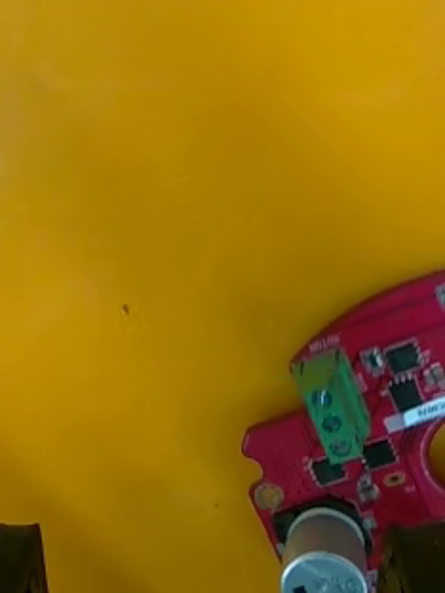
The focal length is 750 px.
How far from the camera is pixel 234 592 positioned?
18.3cm

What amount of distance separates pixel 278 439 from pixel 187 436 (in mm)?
21

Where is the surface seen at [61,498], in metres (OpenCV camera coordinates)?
(-0.036, 0.045, 0.175)

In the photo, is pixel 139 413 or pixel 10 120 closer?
pixel 10 120

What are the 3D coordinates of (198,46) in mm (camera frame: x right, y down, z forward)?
(-4, -44, 126)

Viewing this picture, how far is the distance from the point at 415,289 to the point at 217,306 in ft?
0.12

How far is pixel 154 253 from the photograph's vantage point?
0.476ft

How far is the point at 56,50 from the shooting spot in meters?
0.13

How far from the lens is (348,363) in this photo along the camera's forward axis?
0.15 m

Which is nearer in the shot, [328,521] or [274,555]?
[328,521]

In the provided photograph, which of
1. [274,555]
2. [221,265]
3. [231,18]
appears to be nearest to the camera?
[231,18]

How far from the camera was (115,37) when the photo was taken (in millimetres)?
127

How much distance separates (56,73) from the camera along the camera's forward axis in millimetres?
130

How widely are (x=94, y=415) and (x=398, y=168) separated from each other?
0.08 m

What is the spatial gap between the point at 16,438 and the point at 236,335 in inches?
2.20

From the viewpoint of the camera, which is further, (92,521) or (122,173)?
(92,521)

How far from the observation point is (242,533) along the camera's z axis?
6.87 inches

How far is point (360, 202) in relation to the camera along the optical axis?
137 mm

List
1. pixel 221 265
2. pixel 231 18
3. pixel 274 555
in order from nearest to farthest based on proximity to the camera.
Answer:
1. pixel 231 18
2. pixel 221 265
3. pixel 274 555

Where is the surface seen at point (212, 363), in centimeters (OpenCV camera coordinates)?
(-0.2, 1.3, 15.5)

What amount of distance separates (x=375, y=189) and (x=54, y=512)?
10.4 cm

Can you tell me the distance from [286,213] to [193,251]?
0.02 m

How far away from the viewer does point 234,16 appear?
0.12 m
